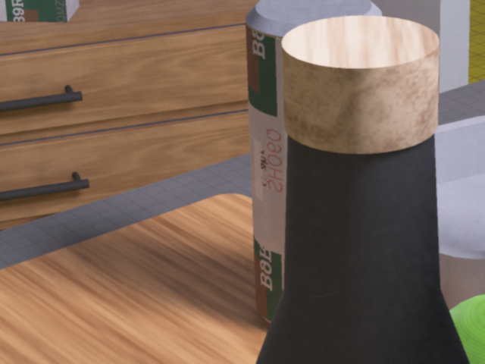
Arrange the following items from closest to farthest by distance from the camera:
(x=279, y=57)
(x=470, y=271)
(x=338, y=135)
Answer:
(x=338, y=135), (x=279, y=57), (x=470, y=271)

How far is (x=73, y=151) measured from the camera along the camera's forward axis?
193.4cm

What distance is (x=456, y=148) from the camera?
31.64 inches

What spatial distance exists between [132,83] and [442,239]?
3.928 feet

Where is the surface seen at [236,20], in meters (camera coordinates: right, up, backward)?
(-0.007, 0.187, -1.941)

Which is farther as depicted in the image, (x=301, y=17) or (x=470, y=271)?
(x=470, y=271)

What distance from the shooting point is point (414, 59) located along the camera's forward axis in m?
0.309

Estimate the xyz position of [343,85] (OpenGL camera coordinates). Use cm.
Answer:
(1.9, 1.8, -30.7)

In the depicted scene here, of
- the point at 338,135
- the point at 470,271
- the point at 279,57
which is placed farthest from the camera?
the point at 470,271

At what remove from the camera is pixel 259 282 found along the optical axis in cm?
68.5

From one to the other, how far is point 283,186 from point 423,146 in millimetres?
335

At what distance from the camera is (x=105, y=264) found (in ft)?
2.454

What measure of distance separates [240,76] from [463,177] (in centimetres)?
115.6

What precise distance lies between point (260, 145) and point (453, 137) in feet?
0.568

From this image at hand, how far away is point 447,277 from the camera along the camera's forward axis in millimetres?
682

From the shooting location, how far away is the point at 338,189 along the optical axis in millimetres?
317

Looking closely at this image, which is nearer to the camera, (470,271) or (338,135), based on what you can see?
(338,135)

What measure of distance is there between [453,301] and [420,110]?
14.97 inches

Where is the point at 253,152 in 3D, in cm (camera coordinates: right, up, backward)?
(0.4, 1.2, -66.3)

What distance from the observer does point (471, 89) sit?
3.050 feet

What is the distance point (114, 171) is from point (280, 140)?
1322 mm

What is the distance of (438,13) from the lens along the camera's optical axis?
2.052m
